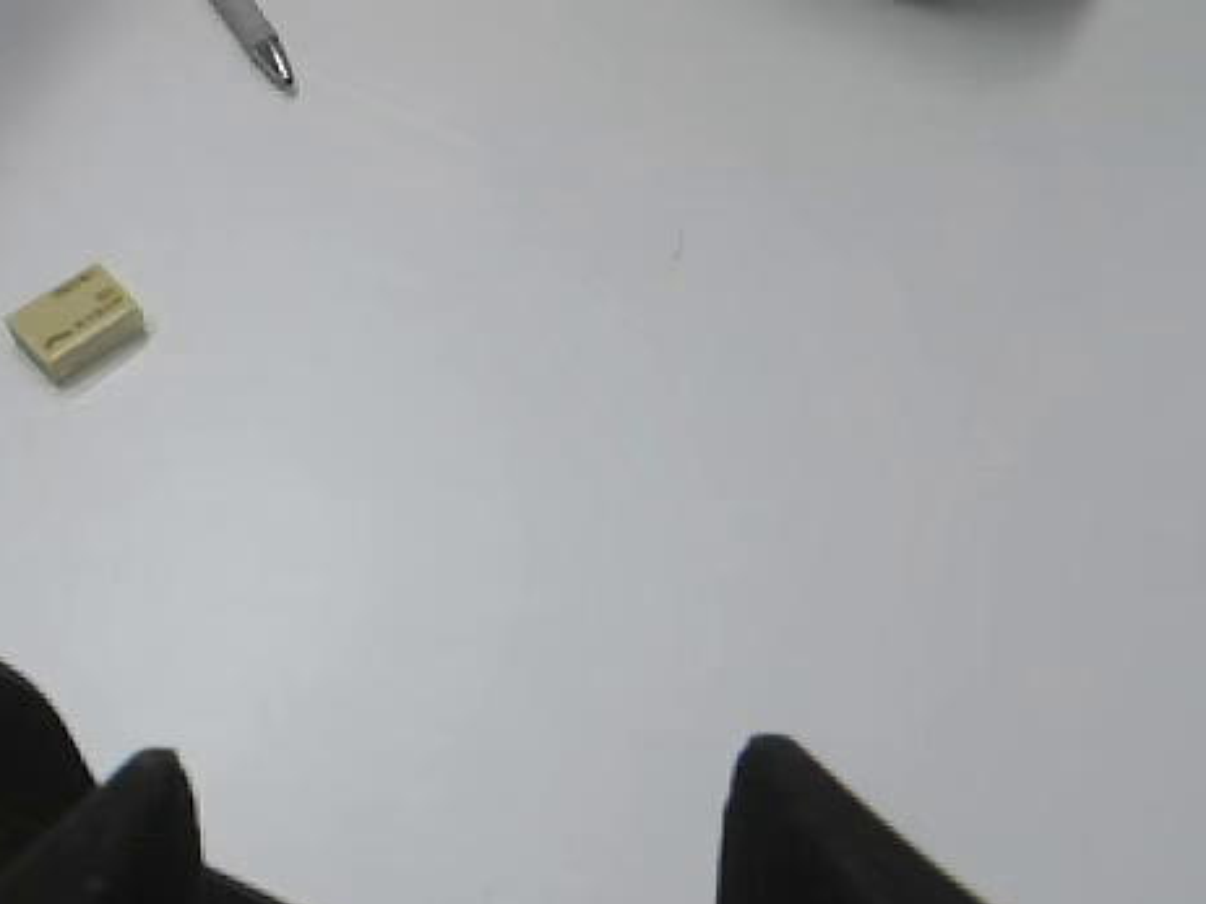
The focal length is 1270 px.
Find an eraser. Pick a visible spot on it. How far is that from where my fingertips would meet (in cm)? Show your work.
Where the fingertips would meet: at (469, 845), depth ≈ 12.1 cm
Eraser: at (87, 319), depth ≈ 36.5 cm
Forward = object depth − fingertip depth = 36.5 − 12.1 = 24.4 cm
Right of the fingertips ≈ -11.1 cm
Down from the fingertips ≈ -9.9 cm
Distance = √(forward² + right² + down²) = √(24.4² + (-11.1)² + (-9.9)²) = 28.6 cm
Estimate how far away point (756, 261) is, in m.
0.406
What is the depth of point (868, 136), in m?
0.431
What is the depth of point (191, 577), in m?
0.347
